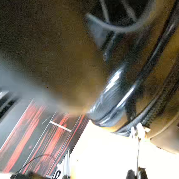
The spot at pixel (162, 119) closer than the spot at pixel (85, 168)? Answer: yep
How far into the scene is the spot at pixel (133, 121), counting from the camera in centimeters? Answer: approximately 8.5 centimetres
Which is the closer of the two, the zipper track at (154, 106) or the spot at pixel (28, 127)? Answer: the zipper track at (154, 106)
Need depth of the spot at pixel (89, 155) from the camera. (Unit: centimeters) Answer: approximately 42.4 centimetres
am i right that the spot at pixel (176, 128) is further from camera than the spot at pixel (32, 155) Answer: nope
